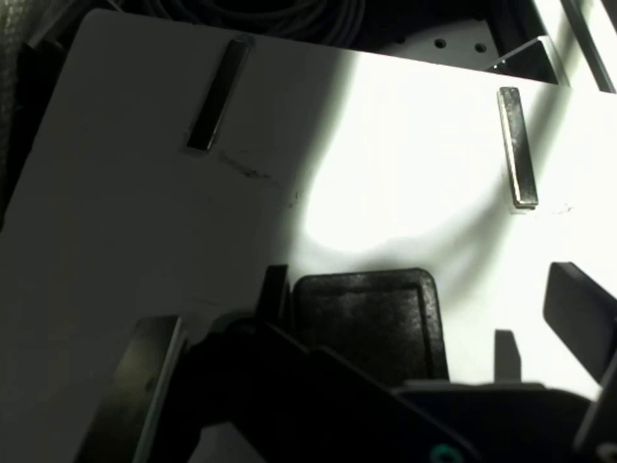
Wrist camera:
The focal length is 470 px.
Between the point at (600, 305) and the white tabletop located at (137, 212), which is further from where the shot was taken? Looking at the white tabletop located at (137, 212) and the point at (600, 305), the one further back is the white tabletop located at (137, 212).
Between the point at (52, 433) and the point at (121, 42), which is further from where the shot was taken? Looking at the point at (121, 42) and the point at (52, 433), the one further back is the point at (121, 42).
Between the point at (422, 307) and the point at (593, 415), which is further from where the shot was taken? Looking at the point at (593, 415) and the point at (422, 307), the one further back is the point at (422, 307).
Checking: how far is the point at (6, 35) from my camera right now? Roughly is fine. In camera coordinates, the point at (6, 35) has a depth of 23 cm.
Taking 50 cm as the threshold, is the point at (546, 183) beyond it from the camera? Nope.
